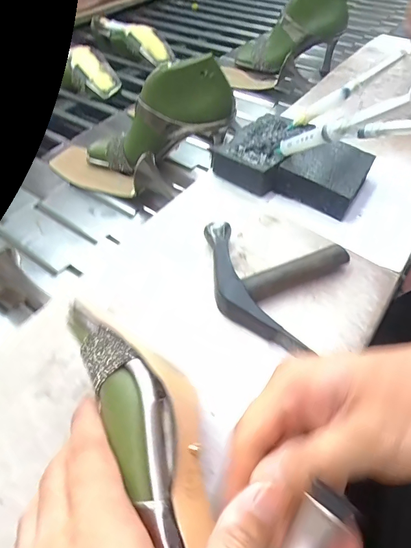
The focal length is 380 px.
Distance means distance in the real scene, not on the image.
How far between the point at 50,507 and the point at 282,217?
33.9 cm

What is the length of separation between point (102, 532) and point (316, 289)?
269mm

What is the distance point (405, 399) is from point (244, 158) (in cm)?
32.5

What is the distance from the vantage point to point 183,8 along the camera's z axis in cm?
117.8

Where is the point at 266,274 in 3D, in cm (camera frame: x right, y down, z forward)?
(5.5, 0.1, 34.2)

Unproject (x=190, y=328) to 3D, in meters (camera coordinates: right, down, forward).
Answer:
(-0.013, 0.050, 0.347)

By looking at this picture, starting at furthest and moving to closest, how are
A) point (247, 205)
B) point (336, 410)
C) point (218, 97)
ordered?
point (218, 97), point (247, 205), point (336, 410)

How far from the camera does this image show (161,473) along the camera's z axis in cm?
18.0

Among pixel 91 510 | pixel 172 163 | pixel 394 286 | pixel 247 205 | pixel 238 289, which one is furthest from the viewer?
pixel 172 163

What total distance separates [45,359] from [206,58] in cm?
38.3

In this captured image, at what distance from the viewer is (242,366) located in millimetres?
309

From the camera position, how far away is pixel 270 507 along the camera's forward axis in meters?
0.17

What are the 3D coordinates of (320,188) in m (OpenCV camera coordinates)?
(0.124, -0.092, 0.409)

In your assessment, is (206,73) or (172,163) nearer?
(206,73)

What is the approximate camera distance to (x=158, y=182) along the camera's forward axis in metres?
0.50

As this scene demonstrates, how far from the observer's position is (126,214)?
1.697 ft

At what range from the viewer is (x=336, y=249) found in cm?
35.9

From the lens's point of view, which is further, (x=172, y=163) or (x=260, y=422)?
(x=172, y=163)

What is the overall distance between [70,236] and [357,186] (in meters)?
0.35

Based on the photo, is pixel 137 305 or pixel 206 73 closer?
pixel 137 305

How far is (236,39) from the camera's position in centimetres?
100.3

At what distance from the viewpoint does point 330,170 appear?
0.42 m

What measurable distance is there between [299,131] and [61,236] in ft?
1.09
